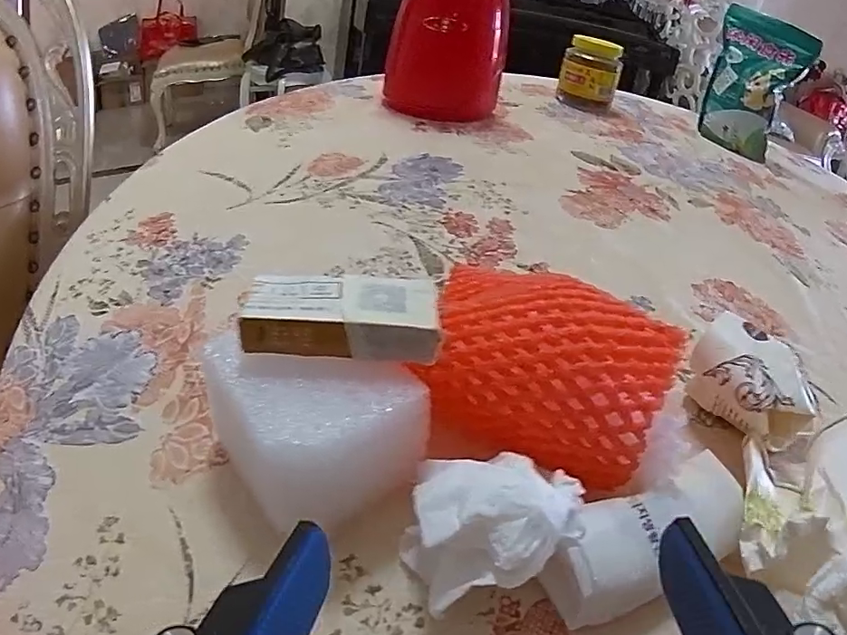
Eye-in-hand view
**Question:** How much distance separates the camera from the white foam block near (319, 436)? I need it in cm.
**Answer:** 16.6 centimetres

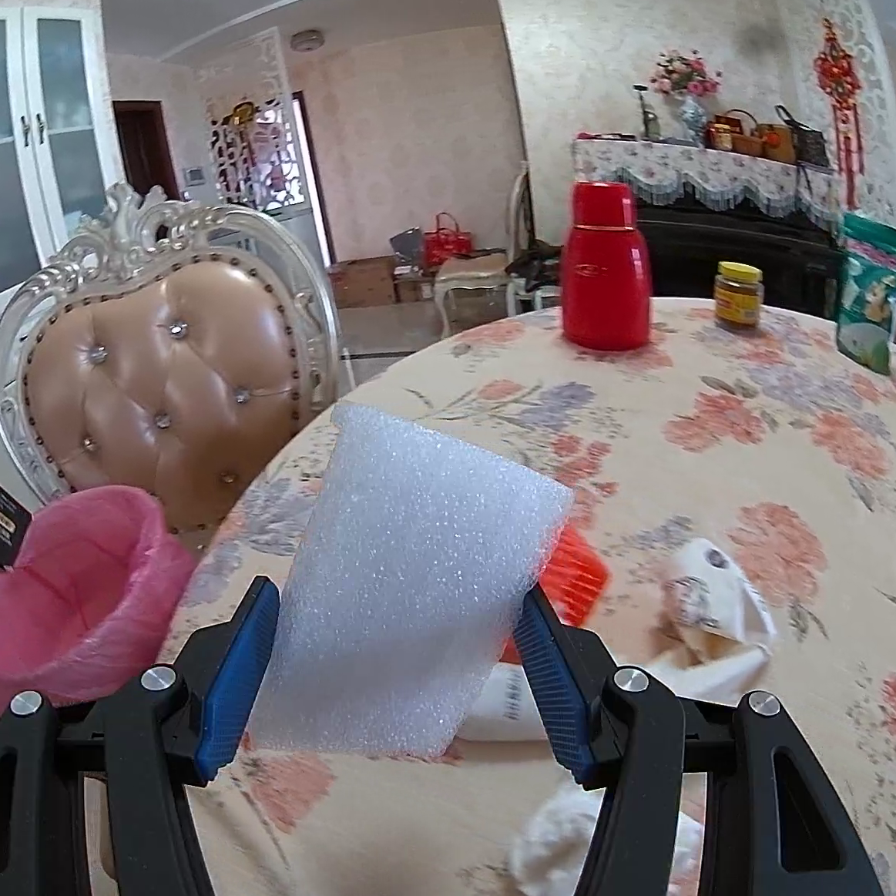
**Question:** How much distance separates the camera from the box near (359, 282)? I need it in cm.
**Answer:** 390.9 centimetres

